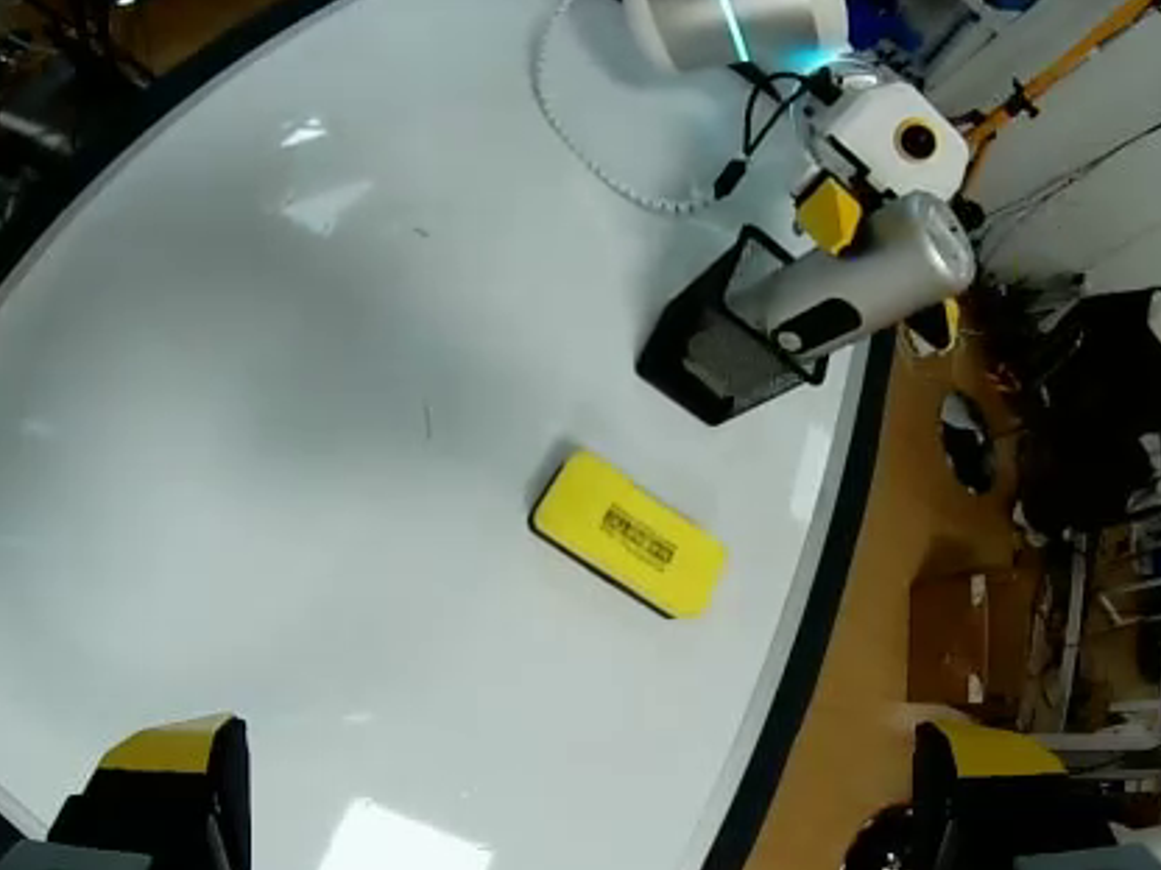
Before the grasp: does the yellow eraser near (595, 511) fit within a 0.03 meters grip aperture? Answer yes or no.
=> no
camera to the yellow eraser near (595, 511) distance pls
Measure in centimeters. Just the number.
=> 31.7
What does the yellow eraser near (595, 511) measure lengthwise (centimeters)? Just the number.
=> 11.1
